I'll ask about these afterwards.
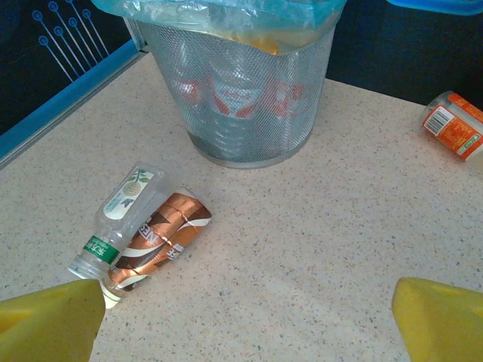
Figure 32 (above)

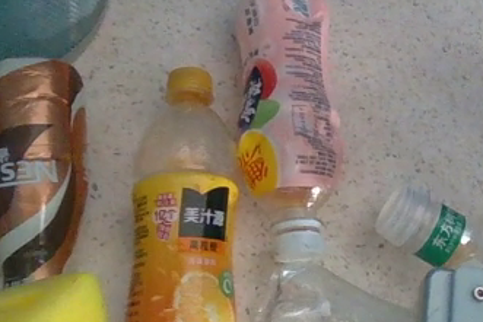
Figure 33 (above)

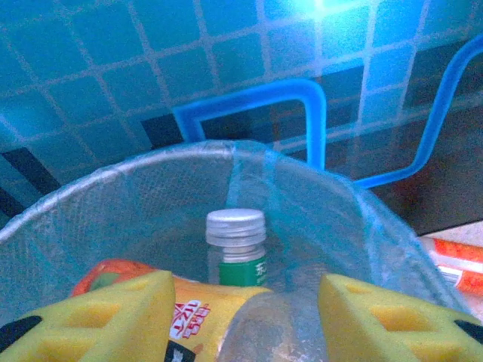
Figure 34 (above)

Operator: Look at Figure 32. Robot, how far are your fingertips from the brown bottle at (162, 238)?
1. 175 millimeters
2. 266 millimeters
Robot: 2
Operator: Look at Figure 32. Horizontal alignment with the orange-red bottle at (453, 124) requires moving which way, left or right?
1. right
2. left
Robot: 1
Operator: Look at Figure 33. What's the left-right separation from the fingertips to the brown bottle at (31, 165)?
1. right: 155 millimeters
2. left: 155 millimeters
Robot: 2
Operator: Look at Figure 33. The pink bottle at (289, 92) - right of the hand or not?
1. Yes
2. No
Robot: 2
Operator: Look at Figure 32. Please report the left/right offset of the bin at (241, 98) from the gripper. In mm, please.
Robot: left: 4 millimeters
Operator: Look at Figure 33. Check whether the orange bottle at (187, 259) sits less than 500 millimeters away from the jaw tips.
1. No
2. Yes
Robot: 2
